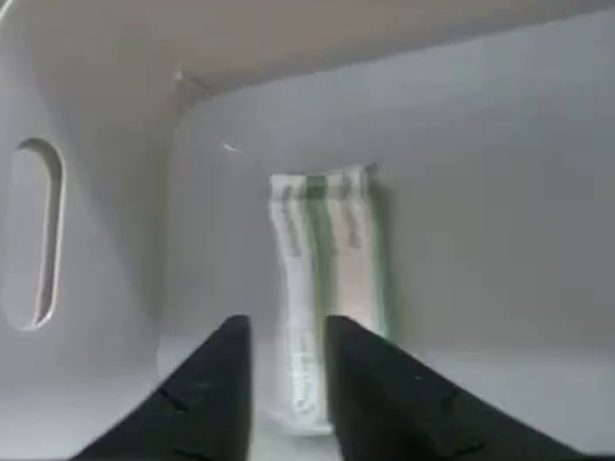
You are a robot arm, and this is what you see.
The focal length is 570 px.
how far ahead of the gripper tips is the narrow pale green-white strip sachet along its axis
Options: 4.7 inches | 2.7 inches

2.7 inches

